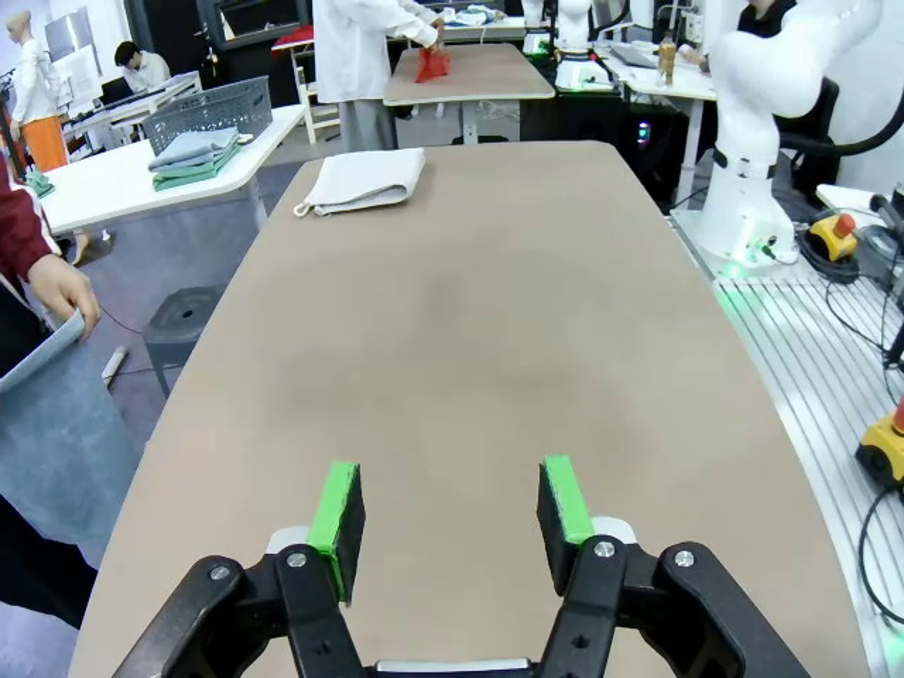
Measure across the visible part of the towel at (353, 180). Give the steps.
Physical size: about 17.8 cm
Endpoints: (314, 187), (422, 170)
Size in pixels = sqrt((422 - 314)^2 + (187 - 170)^2) = 109 px
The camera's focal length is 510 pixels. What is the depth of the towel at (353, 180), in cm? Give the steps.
Distance from the camera = focal length * physical size / size in pixels = 510 * 17.8 / 109 = 83.3 cm
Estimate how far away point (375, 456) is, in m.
0.410
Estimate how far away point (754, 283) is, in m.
0.772
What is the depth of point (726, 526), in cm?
33.1
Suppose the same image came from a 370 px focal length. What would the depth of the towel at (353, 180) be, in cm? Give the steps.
Distance from the camera = focal length * physical size / size in pixels = 370 * 17.8 / 109 = 60.4 cm
